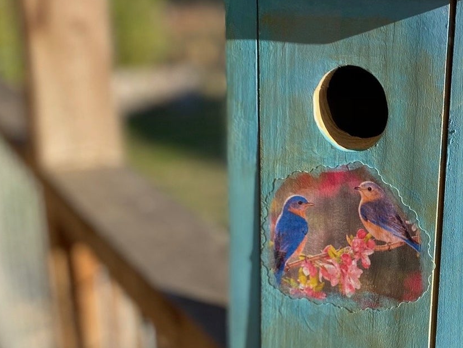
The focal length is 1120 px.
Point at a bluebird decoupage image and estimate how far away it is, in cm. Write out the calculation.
Location: (345, 240)
Opposite edges: (271, 205), (426, 279)
Span in the image = √((426 - 271)² + (279 - 205)²) = 172 px
Physical span ≈ 7.9 cm
Depth = focal length · physical span / span in the image = 1120 · 7.9 / 172 = 51.4 cm
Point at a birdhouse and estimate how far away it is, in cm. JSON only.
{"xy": [387, 153], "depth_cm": 50.2}
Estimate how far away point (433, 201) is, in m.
0.497
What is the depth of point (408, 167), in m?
0.499
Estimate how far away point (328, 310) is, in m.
0.531
